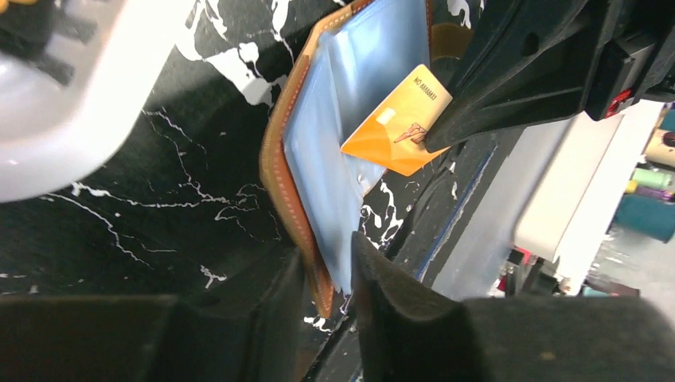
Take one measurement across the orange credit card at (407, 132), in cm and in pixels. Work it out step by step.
True size ≈ 5.1 cm
Endpoints: (378, 163), (447, 91)
Apparent size = √((447 - 378)² + (163 - 91)²) = 100 px
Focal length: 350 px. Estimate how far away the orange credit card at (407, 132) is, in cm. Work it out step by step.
Distance from the camera = focal length · true size / apparent size = 350 · 5.1 / 100 = 17.8 cm
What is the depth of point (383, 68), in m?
0.17
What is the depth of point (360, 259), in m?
0.11
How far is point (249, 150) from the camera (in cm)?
14.0
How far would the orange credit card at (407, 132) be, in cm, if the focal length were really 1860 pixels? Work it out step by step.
Distance from the camera = focal length · true size / apparent size = 1860 · 5.1 / 100 = 94.9 cm
